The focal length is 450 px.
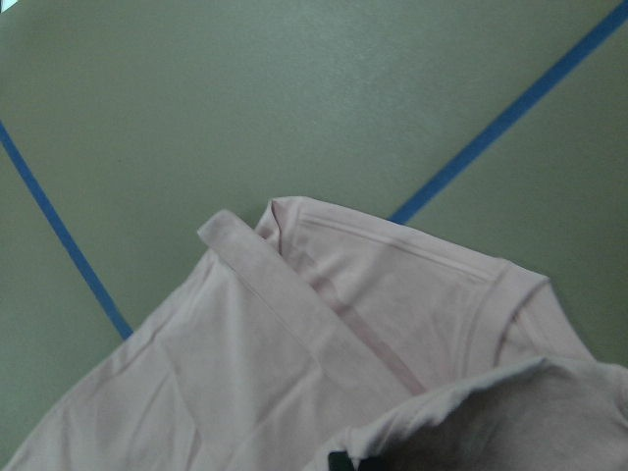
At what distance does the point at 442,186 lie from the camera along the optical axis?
279 mm

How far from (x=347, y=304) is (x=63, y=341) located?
219mm

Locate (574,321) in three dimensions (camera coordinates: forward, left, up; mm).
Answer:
(247, -141, -48)

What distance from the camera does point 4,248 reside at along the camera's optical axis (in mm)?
371

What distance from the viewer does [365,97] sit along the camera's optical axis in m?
0.304

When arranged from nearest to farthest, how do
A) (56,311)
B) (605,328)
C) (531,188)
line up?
(605,328) → (531,188) → (56,311)

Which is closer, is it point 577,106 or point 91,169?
point 577,106

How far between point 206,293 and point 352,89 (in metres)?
0.172

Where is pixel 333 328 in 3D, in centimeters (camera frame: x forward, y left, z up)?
(28.3, -1.1, -5.9)

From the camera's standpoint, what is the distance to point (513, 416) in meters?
0.212

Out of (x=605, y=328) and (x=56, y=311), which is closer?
(x=605, y=328)

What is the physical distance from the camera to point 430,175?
282 millimetres

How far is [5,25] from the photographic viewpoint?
0.422 metres

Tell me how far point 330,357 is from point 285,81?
19.2 centimetres

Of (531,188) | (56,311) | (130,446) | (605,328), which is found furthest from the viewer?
(56,311)

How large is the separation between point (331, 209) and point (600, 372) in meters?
0.168

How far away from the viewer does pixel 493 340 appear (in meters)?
0.256

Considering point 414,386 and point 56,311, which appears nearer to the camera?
point 414,386

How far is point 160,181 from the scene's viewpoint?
1.118 feet

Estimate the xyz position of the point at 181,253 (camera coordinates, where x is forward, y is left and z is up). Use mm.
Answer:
(325, 96, -14)

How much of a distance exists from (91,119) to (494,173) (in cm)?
31.2

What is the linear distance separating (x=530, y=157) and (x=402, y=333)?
12.9 centimetres

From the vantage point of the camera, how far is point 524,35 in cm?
28.2
